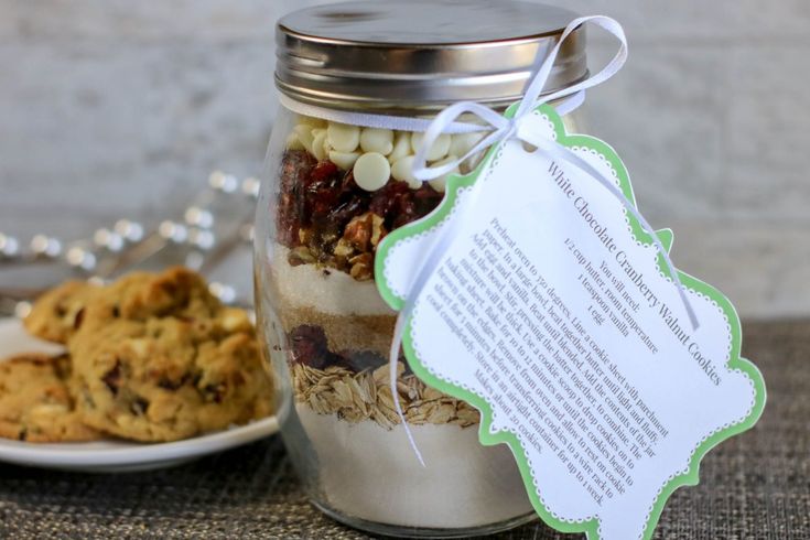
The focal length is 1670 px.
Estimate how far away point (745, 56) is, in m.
0.72
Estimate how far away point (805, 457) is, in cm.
57.9
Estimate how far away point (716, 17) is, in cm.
71.1
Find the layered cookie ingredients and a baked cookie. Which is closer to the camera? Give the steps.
Layered cookie ingredients: at (359, 335), depth ≈ 49.0 cm
Baked cookie: at (169, 367), depth ≈ 56.0 cm
Depths: 49.0 < 56.0
Closer to the camera: layered cookie ingredients
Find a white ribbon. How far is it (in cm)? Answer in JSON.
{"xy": [493, 138], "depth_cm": 47.2}
